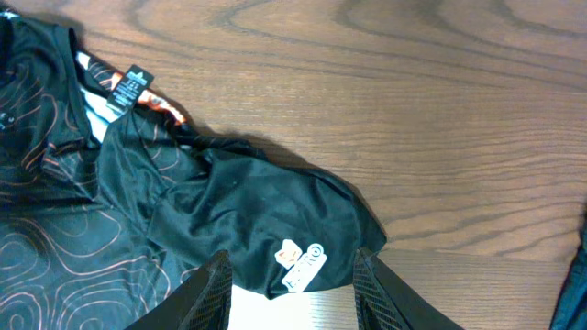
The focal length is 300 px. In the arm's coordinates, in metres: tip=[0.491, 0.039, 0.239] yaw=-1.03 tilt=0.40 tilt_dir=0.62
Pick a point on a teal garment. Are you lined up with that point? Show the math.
Teal garment: pixel (125, 206)
Spot straight below the gripper: (298, 190)
Offset right in the picture ≈ -0.199 m
Offset up in the picture ≈ -0.022 m
Picture right, in the arm's axes = (cos(yaw), sin(yaw)) = (cos(-1.03), sin(-1.03)) = (0.515, -0.857)
Picture up, in the arm's axes = (-sin(yaw), cos(yaw)) = (0.857, 0.515)
Move = offset right · picture right + offset up · picture up = -0.199 · (0.515, -0.857) + (-0.022) · (0.857, 0.515) = (-0.121, 0.159) m
Target = tip + move = (0.491, 0.039) + (-0.121, 0.159) = (0.370, 0.198) m
Distance to move = √((-0.121)² + 0.159²) = 0.200 m
Lined up (within 0.02 m)? 0.200 ≥ 0.02, so no
